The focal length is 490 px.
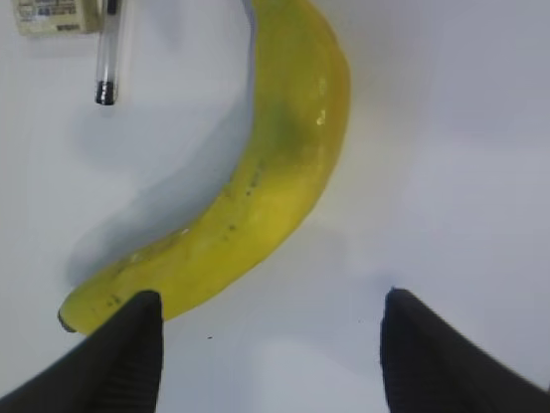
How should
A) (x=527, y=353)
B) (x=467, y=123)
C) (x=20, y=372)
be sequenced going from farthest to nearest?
(x=20, y=372) → (x=527, y=353) → (x=467, y=123)

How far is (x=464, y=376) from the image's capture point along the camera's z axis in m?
0.082

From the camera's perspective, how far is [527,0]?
0.168 m

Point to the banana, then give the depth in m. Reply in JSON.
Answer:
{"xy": [272, 163], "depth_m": 0.170}

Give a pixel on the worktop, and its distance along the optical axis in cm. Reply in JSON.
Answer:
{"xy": [459, 124], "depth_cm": 18.8}

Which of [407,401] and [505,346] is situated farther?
[505,346]

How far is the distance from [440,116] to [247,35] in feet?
0.266

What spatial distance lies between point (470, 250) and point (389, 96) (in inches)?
2.87

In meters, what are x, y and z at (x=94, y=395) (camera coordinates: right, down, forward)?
(-0.028, 0.030, 0.078)

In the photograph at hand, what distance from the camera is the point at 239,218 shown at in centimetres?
17.9

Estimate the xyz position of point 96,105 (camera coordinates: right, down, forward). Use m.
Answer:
(-0.080, -0.045, 0.219)

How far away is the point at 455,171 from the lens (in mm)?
196

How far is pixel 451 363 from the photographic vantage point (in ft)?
0.281

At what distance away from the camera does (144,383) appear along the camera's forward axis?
0.105 meters

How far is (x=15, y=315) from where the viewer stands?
28.2cm

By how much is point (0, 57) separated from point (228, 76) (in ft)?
0.357

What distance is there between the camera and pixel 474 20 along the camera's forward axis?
17.4 centimetres

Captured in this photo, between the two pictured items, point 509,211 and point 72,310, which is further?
point 72,310

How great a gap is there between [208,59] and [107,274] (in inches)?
4.06
